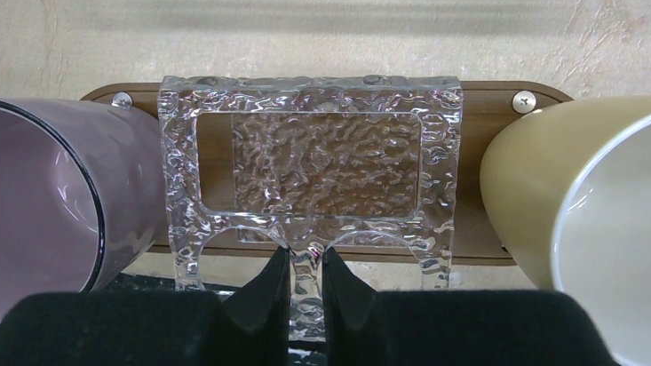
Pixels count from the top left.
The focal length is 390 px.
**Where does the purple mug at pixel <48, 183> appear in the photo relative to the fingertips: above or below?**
The purple mug at pixel <48, 183> appears above the fingertips in the photo.

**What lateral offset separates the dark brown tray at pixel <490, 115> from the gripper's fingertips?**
Looks like 3.7 inches right.

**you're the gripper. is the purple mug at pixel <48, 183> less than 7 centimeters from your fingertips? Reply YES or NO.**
NO.

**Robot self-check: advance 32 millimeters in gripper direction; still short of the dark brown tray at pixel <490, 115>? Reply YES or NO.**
YES.

